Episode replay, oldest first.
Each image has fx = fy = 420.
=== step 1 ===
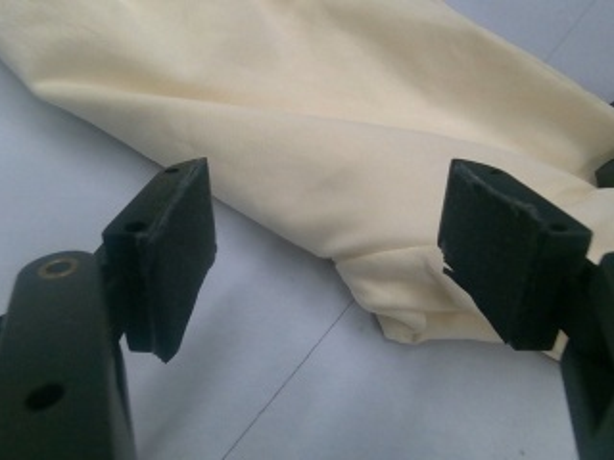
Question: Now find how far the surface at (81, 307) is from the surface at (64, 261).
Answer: 1.6 cm.

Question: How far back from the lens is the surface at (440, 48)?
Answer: 20.0 cm.

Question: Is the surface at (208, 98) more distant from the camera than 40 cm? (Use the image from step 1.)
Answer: No.

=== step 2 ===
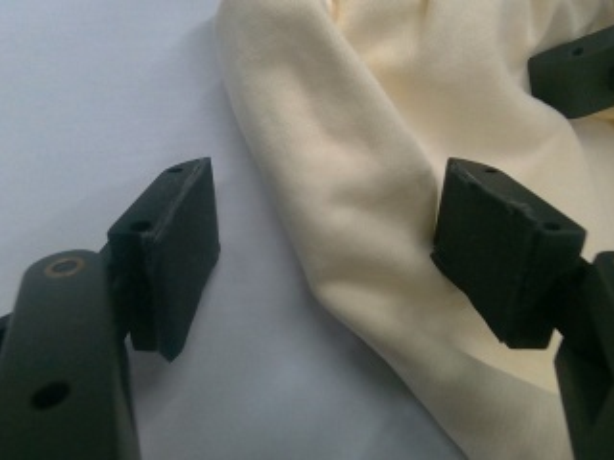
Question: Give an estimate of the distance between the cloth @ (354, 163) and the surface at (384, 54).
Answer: 3.8 cm.

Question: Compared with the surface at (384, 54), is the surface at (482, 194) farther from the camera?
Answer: No.

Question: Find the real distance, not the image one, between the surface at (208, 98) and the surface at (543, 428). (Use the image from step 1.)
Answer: 18.1 cm.

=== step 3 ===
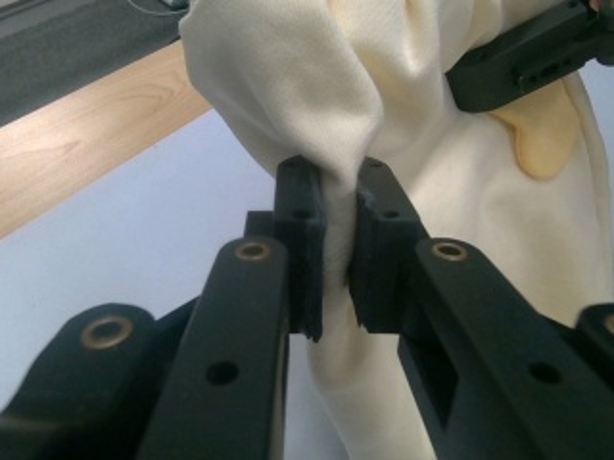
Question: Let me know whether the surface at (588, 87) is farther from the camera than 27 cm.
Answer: Yes.

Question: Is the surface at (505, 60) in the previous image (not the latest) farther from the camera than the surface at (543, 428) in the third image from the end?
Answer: No.

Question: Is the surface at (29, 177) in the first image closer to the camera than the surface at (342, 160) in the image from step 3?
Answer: No.

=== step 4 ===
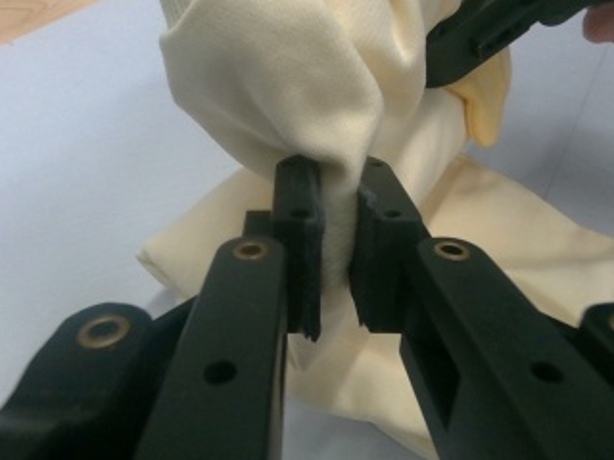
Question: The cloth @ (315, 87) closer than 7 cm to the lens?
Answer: No.

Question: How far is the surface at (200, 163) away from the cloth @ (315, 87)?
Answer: 13.3 cm.

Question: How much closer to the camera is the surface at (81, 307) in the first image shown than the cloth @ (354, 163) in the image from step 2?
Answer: 3.1 cm.

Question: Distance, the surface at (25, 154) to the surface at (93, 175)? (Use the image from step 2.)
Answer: 1.6 cm.

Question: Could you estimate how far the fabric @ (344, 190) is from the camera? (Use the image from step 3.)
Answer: 10.0 cm.

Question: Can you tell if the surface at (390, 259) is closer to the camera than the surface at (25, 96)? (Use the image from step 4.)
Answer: Yes.

